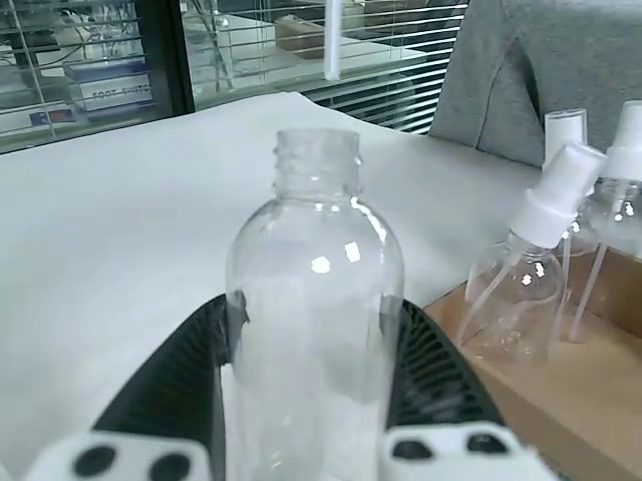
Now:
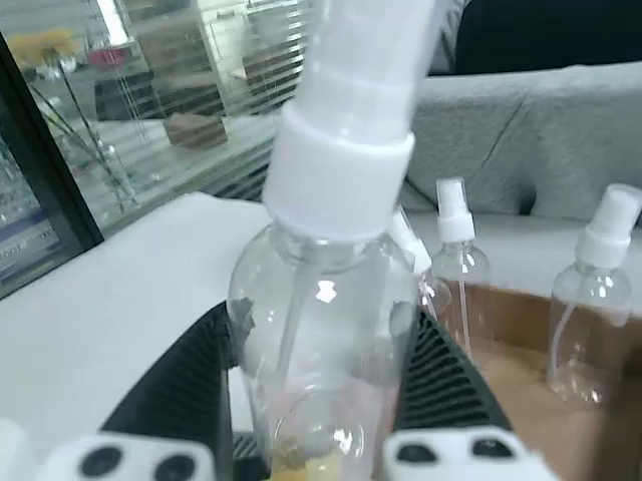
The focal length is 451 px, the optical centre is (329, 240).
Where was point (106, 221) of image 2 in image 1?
[199, 96]
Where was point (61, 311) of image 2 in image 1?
[143, 151]
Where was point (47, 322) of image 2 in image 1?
[127, 156]
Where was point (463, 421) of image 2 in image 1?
on the gripper
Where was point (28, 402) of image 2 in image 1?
[91, 218]
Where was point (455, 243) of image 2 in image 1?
[619, 187]
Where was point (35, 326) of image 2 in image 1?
[115, 156]
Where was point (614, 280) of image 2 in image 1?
out of view
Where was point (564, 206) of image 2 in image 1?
out of view
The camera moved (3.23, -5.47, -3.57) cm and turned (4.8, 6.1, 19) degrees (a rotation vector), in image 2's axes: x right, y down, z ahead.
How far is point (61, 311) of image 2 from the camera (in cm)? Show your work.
Same point in image 1: (143, 151)
Lens distortion: small
Without the rotation = (143, 151) rotated by (-4.8, -6.1, -19) degrees = (73, 262)
Parallax in y = 262 - 311 = -49 px
Pixels from centre = 262 - 240 = 22 px
Depth = (focal length * move down - pixels from centre * move ahead) / parallax = (451 * (-5.47) - 22 * (-3.57)) / (-49) = (-2466.97 - (-78.54)) / (-49) = -2388.43 / (-49) = 48.7 cm
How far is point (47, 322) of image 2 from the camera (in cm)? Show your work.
Same point in image 1: (127, 156)
Lens distortion: small
Without the rotation = (127, 156) rotated by (-4.8, -6.1, -19) degrees = (57, 272)
Parallax in y = 272 - 322 = -50 px
Pixels from centre = 272 - 240 = 32 px
Depth = (focal length * move down - pixels from centre * move ahead) / parallax = (451 * (-5.47) - 32 * (-3.57)) / (-50) = (-2466.97 - (-114.24)) / (-50) = -2352.73 / (-50) = 47.1 cm
